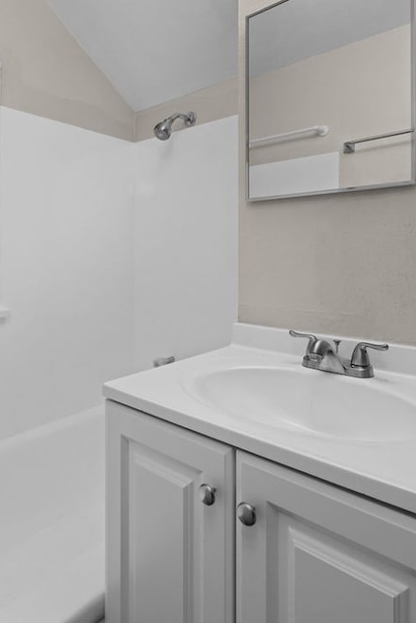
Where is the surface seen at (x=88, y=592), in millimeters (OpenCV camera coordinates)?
(-296, 677, 1141)

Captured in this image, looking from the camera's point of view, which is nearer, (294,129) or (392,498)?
(392,498)

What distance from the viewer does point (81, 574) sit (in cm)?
127

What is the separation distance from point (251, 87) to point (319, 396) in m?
0.96

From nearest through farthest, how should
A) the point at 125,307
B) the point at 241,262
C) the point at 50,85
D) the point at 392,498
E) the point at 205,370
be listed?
the point at 392,498 < the point at 205,370 < the point at 241,262 < the point at 50,85 < the point at 125,307

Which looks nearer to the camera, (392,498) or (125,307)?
(392,498)

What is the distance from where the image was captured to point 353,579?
2.27ft

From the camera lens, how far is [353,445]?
0.75m

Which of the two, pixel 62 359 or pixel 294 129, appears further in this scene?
pixel 62 359

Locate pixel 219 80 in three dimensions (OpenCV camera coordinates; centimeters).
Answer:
(5, -99, 175)

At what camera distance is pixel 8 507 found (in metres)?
1.68

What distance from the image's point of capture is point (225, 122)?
1764 mm

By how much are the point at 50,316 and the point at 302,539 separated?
1472 millimetres

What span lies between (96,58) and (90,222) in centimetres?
78

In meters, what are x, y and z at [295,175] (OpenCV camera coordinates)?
(0.26, -0.41, 1.28)

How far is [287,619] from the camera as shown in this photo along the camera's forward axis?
78 cm

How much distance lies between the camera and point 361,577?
68cm

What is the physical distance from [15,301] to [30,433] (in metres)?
0.55

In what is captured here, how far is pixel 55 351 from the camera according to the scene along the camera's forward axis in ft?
6.38

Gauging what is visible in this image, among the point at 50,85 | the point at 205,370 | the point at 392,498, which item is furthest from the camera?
the point at 50,85

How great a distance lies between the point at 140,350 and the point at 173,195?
820mm

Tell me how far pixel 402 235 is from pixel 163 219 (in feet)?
3.96

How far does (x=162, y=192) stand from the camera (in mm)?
2054
